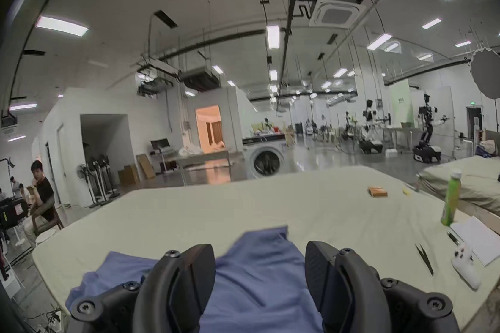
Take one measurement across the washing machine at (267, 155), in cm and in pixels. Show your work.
True span ≈ 51.8 cm
Edge pixels: (244, 158), (282, 154)
Span in the image = √((282 - 244)² + (158 - 154)²) = 38 px
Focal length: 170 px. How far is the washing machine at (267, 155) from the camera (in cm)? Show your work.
Depth = focal length · true span / span in the image = 170 · 51.8 / 38 = 231.7 cm
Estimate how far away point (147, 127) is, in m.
5.367
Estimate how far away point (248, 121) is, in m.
8.195
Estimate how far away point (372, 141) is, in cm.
418.5
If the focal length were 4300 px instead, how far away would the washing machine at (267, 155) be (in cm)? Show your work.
Depth = focal length · true span / span in the image = 4300 · 51.8 / 38 = 5861.6 cm
